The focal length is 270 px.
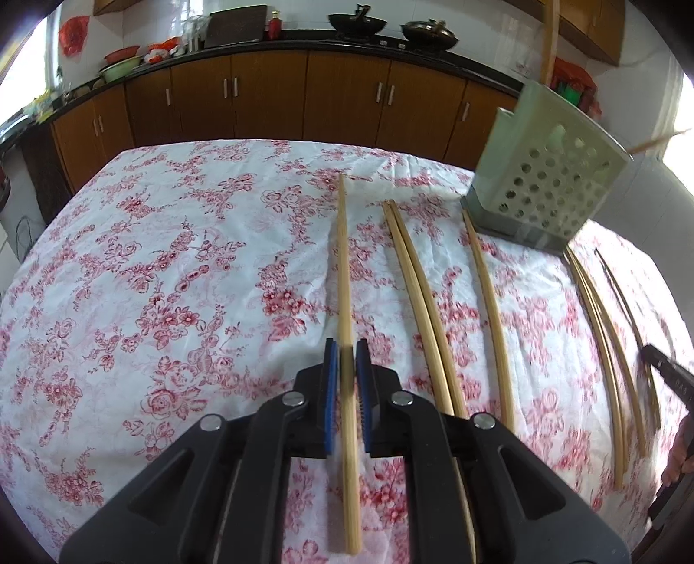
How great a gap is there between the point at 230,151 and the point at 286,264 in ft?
0.631

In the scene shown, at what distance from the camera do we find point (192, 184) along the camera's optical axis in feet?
0.691

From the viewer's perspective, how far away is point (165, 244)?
0.527 ft

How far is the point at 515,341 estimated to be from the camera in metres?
0.146

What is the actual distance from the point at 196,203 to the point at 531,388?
0.927ft

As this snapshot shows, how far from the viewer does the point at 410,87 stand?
3.194ft

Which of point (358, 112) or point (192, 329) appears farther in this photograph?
point (358, 112)

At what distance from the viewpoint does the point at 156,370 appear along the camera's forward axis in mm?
107

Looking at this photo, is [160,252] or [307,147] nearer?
[160,252]

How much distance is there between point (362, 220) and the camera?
0.200 m

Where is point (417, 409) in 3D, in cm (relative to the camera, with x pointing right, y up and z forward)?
(2.1, -3.7, 7.1)

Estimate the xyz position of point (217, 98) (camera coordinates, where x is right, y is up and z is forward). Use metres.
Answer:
(-0.648, 0.942, 1.001)

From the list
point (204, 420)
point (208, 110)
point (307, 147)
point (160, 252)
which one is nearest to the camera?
point (204, 420)

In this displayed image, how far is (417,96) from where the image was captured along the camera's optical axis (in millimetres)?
1004

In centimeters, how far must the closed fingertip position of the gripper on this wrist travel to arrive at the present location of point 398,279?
6.2

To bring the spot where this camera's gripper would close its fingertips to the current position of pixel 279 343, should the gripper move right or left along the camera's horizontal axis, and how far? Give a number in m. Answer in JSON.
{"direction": "left", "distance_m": 0.033}

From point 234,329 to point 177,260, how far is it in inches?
2.81

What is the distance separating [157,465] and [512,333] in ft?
0.629

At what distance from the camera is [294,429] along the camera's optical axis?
0.067 metres

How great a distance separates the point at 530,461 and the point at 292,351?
11.2 cm

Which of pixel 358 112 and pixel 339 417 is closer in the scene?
pixel 339 417

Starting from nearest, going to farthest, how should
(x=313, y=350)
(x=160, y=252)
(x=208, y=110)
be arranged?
(x=313, y=350) → (x=160, y=252) → (x=208, y=110)

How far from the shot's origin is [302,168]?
241 millimetres

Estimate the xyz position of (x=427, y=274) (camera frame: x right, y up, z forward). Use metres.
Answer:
(0.055, 0.006, 0.173)

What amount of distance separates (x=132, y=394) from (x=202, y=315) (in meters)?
0.062

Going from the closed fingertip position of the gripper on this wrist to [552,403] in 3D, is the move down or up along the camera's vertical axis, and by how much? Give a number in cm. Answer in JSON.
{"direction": "down", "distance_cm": 4.2}

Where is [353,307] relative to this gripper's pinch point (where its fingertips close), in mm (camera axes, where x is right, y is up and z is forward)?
(5, 21, 19)
